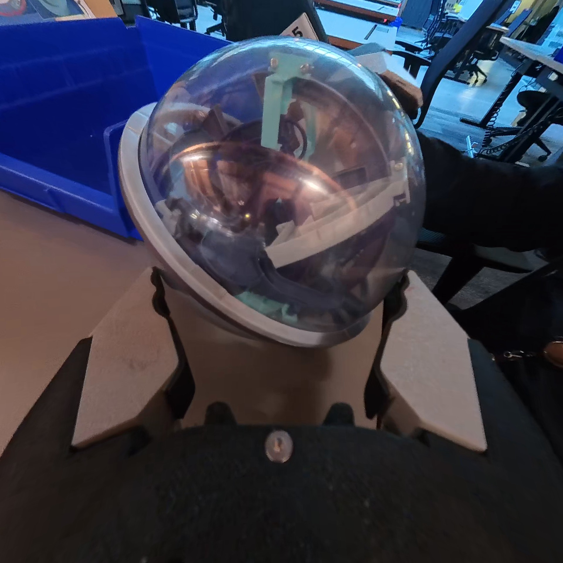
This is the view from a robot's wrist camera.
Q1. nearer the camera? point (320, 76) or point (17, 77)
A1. Point (320, 76).

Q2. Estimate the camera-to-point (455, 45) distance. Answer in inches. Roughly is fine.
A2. Close to 59 inches.

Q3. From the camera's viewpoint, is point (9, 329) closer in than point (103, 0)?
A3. Yes

